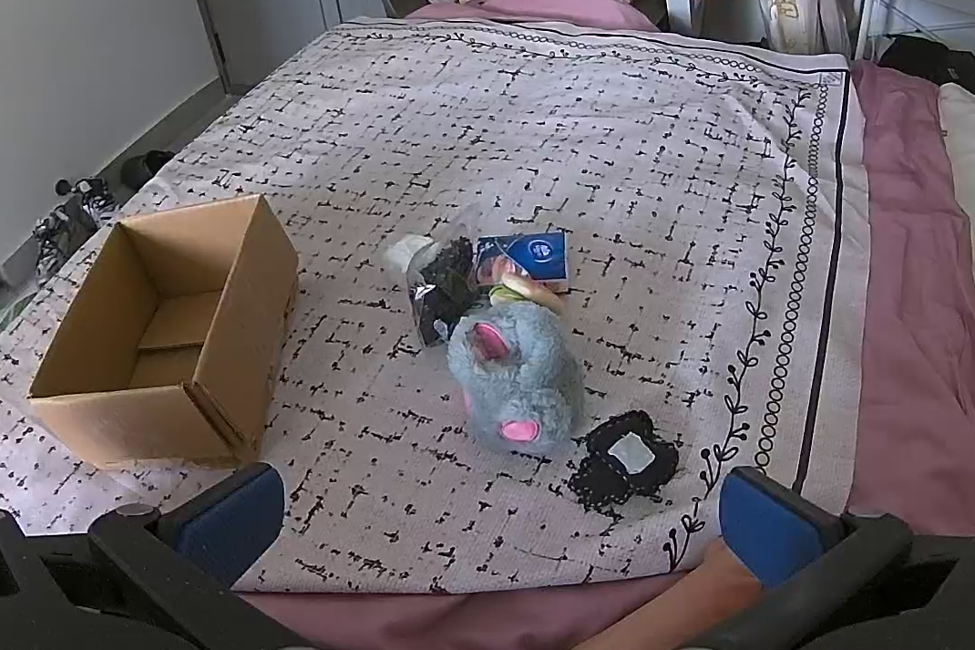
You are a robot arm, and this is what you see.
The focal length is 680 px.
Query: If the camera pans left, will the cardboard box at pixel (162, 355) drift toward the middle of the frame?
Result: yes
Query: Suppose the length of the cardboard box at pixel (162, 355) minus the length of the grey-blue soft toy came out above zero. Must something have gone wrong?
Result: no
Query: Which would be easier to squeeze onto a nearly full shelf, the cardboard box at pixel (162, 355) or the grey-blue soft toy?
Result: the grey-blue soft toy
